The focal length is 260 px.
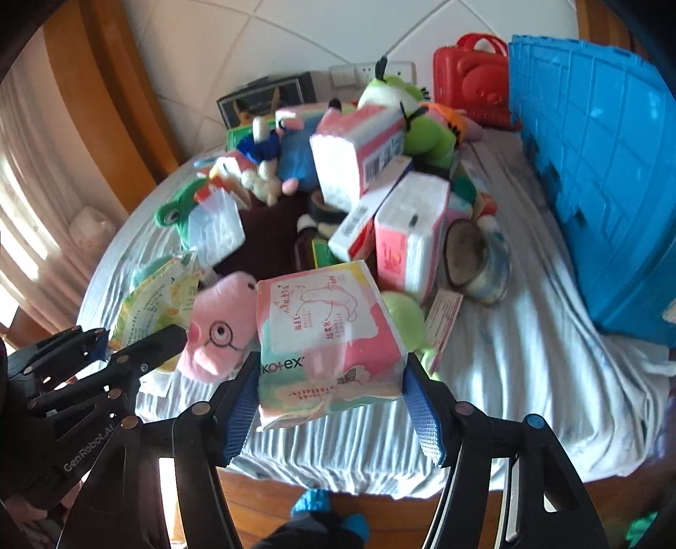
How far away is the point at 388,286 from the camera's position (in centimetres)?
22.9

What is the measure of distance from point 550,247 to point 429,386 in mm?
305

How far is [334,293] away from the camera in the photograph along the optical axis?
13.5 centimetres

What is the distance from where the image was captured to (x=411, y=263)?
0.19 m

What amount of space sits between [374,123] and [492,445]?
9.64 inches

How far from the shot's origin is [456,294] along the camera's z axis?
236mm

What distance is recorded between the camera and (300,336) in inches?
4.63

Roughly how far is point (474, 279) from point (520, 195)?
0.23 metres

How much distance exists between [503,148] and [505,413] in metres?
0.53

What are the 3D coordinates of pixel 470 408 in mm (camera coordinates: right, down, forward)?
(46, 41, 72)

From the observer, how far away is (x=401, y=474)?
0.18 meters

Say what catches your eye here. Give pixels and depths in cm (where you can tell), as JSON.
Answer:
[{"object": "pad pack", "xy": [330, 338], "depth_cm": 11.6}, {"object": "pig plush", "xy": [220, 330], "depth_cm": 21.3}, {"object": "overturned tin can", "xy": [478, 262], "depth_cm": 22.8}, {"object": "pink tissue pack", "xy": [410, 241], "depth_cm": 17.7}, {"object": "wipes pouch", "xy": [156, 300]}, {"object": "cloth", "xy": [528, 359], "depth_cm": 19.2}]

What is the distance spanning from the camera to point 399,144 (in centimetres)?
24.1

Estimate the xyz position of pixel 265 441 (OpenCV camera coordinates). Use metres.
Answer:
(-0.064, 0.145, 0.207)

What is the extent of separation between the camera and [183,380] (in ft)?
0.81

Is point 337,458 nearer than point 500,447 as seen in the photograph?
No

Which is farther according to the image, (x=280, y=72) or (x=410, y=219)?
(x=280, y=72)

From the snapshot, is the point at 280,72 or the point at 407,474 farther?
the point at 280,72
